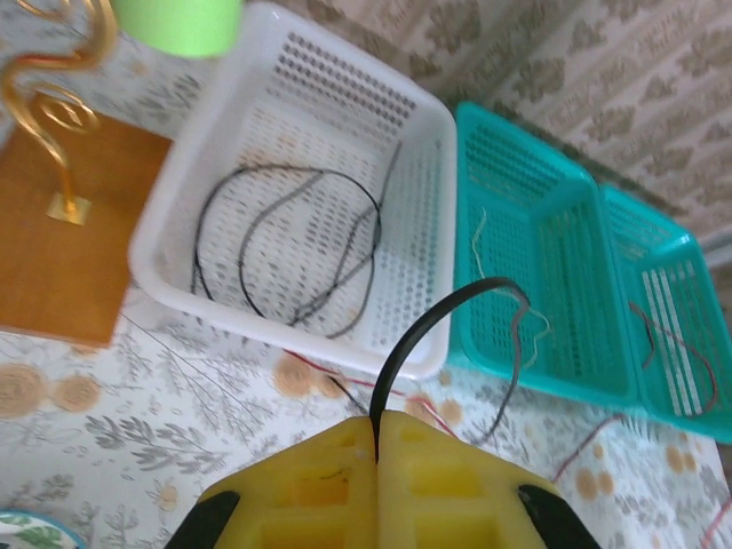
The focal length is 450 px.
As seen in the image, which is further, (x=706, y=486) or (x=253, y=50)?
(x=706, y=486)

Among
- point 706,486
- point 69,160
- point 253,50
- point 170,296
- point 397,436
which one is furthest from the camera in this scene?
point 706,486

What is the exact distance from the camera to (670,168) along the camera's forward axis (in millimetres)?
706

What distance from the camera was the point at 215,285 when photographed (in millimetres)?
419

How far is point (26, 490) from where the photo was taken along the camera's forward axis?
30.3 cm

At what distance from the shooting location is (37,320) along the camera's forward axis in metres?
0.330

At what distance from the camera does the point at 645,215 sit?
714 millimetres

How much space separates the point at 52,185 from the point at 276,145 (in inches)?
8.99

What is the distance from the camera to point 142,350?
0.371 m

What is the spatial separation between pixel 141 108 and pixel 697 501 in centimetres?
90.7

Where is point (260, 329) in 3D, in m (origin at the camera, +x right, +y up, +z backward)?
(-0.078, -0.039, -0.316)

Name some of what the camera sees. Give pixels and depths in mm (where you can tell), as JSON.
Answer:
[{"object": "thin black cable", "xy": [426, 323]}, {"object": "teal basket", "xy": [536, 264], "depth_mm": 669}]

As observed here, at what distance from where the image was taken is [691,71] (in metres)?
0.554

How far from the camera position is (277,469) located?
2.75 inches

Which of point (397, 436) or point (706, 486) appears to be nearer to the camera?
point (397, 436)

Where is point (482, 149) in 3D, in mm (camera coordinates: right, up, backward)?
(156, 175, -619)

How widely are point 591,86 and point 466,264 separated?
13.22 inches

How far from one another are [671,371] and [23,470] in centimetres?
83.8
